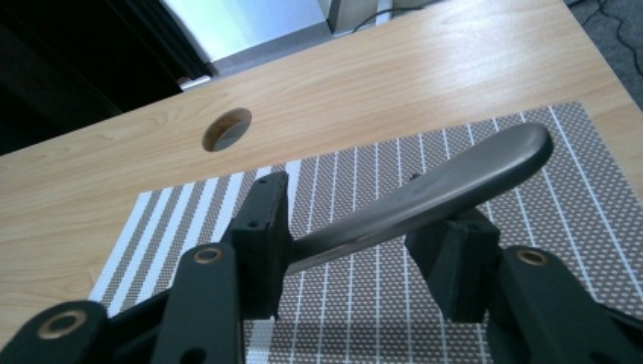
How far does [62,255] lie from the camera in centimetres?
26.1

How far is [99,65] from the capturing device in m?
1.26

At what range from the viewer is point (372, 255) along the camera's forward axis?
0.496 ft

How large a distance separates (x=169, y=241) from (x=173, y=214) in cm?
2.3

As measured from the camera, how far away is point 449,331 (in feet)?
0.40

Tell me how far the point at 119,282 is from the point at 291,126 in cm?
15.5

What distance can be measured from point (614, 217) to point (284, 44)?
166.1 centimetres

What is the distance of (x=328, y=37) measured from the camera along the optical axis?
5.048 feet

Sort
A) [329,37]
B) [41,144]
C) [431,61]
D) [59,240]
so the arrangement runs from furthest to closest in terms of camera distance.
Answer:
[329,37]
[41,144]
[59,240]
[431,61]

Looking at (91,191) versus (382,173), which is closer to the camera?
(382,173)

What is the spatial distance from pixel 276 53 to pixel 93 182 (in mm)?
1464

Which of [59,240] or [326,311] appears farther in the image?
[59,240]

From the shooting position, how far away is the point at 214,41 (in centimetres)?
172.4

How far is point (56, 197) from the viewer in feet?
1.08

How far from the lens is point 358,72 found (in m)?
0.24

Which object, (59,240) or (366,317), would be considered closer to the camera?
(366,317)

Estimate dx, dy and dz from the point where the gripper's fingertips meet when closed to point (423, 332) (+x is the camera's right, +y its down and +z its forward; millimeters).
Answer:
(30, 51, 12)

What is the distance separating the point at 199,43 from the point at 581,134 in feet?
6.31

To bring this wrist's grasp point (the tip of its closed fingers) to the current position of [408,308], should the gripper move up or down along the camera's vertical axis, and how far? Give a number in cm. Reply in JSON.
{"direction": "down", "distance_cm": 4.4}

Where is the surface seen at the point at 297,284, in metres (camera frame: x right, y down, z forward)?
(-0.011, 0.049, 0.157)

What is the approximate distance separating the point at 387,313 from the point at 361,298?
0.01 meters

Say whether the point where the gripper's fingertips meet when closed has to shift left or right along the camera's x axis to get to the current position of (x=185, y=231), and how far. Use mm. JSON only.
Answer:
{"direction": "left", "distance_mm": 98}

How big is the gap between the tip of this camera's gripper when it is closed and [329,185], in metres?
0.08

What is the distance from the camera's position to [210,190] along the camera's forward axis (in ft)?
0.76

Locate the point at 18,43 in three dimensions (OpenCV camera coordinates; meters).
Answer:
(-1.073, -0.492, 1.168)

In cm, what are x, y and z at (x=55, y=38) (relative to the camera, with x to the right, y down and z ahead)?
(-95.5, -51.4, 117.8)

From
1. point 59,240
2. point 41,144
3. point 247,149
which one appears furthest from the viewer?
point 41,144
